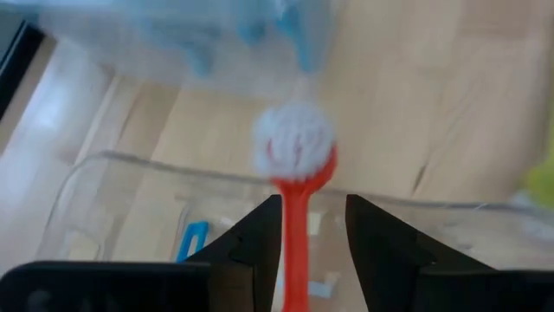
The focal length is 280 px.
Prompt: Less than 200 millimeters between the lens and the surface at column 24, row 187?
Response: nope

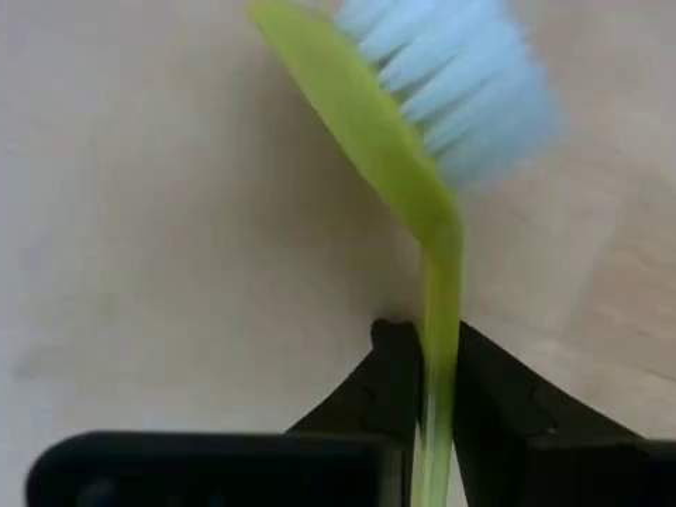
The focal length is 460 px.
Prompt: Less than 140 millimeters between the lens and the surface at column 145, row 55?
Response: yep

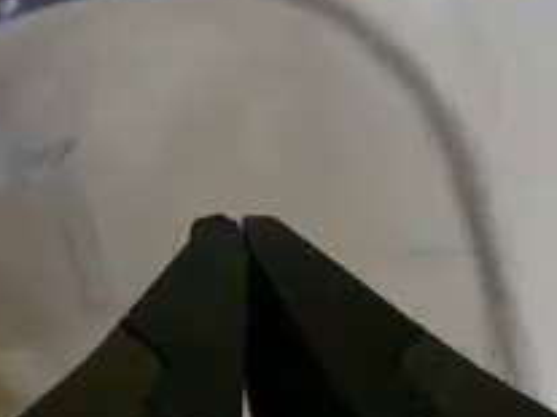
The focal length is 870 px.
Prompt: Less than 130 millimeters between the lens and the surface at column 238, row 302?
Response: yep

